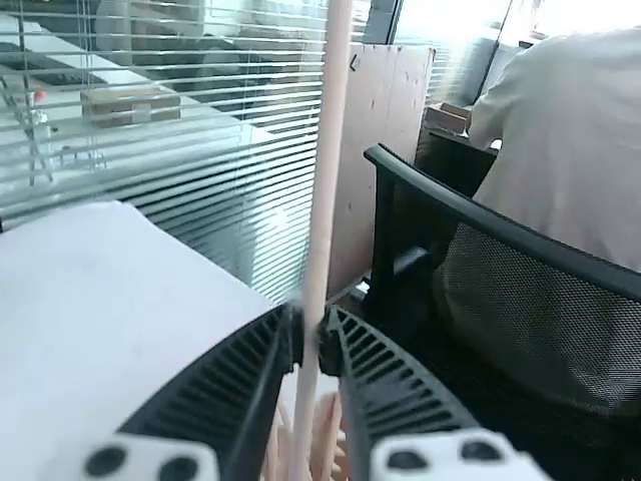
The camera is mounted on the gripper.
Q: Say the depth of the spot at pixel (288, 259). I need it in centimetres.
A: around 133.1 cm
Q: How far from the camera would you say the spot at pixel (457, 54) is? I need it in centimetres.
A: around 165.0 cm
Q: I'm wondering how far the spot at pixel (276, 194) is from the spot at pixel (7, 221). I need it in centimetres.
A: around 63.5 cm
Q: I want to know how far the spot at pixel (244, 181) is from the camera. I need it in centimetres.
A: around 107.7 cm
